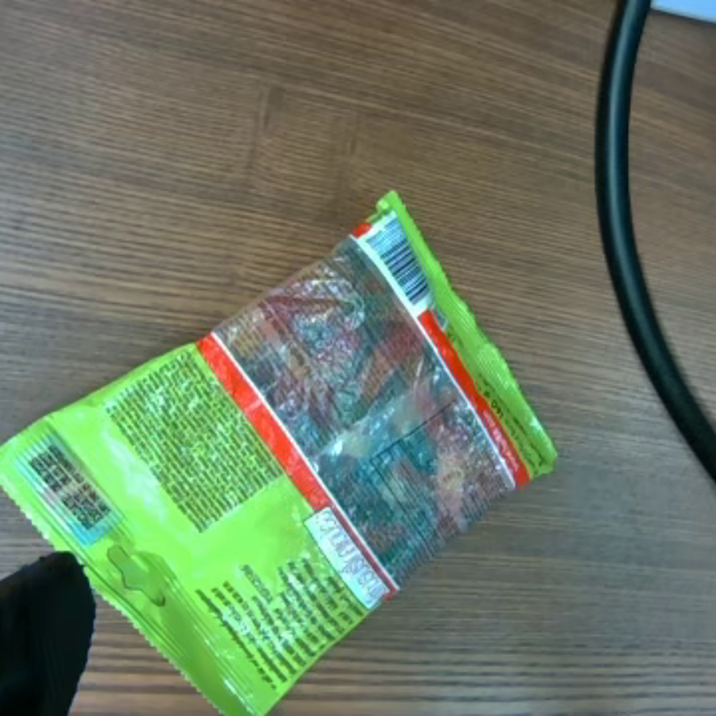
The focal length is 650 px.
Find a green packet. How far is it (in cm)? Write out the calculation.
Position in the image: (269, 470)
Edge pixels: (199, 342), (371, 607)
Apparent size = sqrt((371 - 199)^2 + (607 - 342)^2) = 316 px
Physical size: about 12.5 cm
Depth = focal length * physical size / apparent size = 650 * 12.5 / 316 = 25.7 cm
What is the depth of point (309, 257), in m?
0.264
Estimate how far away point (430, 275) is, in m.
0.268
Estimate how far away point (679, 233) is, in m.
0.326
